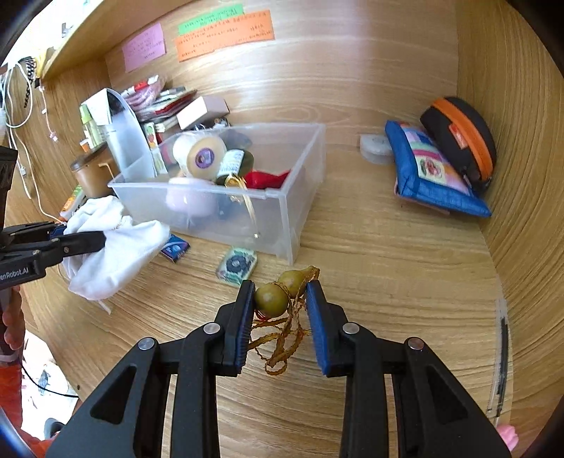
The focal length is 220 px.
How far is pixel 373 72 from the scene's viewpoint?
0.842ft

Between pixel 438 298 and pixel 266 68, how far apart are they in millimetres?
414

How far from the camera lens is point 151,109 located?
29.4 cm

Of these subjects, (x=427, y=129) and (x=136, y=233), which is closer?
(x=136, y=233)

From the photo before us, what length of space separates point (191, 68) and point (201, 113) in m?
0.13

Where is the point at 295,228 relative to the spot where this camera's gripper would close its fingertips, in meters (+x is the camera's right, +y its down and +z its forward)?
(0.013, -0.042, 0.054)

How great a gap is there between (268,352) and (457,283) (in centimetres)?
18.2

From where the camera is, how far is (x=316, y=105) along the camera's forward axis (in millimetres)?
330

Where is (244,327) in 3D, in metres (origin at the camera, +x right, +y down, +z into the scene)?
(-0.014, 0.037, 0.081)

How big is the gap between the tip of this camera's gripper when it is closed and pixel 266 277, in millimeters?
62

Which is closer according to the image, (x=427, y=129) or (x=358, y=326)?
(x=358, y=326)

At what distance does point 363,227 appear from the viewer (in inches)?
8.64

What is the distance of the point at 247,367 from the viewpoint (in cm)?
13.4

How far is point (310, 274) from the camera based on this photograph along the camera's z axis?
5.05 inches

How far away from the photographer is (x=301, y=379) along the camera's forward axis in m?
0.12

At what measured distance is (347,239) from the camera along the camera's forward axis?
0.21 metres

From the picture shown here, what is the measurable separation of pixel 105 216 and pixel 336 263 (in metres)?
0.21

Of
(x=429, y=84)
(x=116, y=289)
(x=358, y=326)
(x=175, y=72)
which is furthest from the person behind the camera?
(x=175, y=72)

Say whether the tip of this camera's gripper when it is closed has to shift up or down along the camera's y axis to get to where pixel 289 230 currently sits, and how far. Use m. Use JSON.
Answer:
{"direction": "up", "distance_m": 0.039}

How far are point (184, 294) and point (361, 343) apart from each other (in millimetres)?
167

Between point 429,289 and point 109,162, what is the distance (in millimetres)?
458

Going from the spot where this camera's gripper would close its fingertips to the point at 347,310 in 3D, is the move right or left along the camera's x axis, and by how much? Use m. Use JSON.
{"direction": "right", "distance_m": 0.053}

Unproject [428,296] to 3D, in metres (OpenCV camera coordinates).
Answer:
(0.131, 0.054, 0.152)

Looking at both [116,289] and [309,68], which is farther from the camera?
[309,68]

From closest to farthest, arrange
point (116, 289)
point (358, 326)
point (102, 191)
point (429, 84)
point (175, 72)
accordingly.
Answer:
1. point (358, 326)
2. point (116, 289)
3. point (429, 84)
4. point (102, 191)
5. point (175, 72)

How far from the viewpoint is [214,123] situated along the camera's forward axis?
14.23 inches

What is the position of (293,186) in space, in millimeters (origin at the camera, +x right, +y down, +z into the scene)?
(10, -35, 155)
